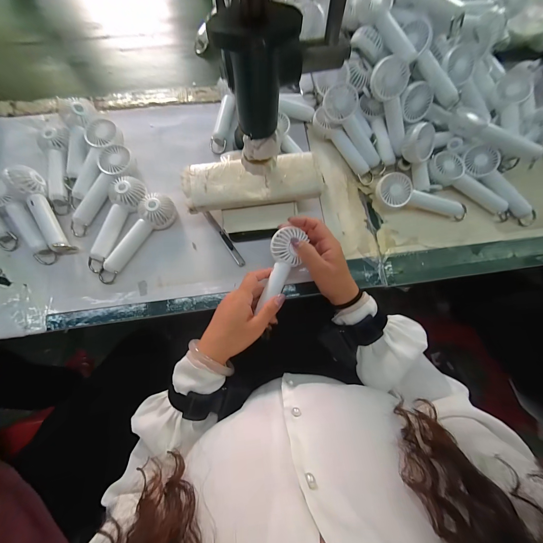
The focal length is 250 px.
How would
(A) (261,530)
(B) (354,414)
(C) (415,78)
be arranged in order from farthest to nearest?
1. (C) (415,78)
2. (B) (354,414)
3. (A) (261,530)

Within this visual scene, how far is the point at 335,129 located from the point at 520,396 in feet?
2.411

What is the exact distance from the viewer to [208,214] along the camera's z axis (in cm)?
42.8

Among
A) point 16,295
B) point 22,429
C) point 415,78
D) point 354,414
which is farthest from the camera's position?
point 22,429

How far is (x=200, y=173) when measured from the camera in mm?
392

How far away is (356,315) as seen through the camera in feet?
1.155

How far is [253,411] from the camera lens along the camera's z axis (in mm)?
280

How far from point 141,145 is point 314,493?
1.820ft

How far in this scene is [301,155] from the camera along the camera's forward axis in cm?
40.5

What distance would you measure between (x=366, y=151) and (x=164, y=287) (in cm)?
42.2

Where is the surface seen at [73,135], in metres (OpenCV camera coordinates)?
(-0.344, -0.237, 0.435)

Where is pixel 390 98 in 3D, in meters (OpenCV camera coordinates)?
(0.201, -0.292, 0.421)

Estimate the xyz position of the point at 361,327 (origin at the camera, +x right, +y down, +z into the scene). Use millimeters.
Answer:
(127, 79, 355)

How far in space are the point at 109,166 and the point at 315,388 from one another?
0.467 m

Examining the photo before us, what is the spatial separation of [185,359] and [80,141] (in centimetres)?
41.9

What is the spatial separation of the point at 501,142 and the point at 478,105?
0.078 meters

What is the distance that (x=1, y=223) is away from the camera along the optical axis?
0.400 metres

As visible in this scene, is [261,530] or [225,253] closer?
[261,530]

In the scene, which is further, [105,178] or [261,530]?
[105,178]

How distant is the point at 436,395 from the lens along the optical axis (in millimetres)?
327

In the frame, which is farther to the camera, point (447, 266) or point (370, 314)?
point (447, 266)

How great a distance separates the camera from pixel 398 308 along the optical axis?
111.7 centimetres

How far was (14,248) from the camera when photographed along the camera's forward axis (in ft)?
1.327
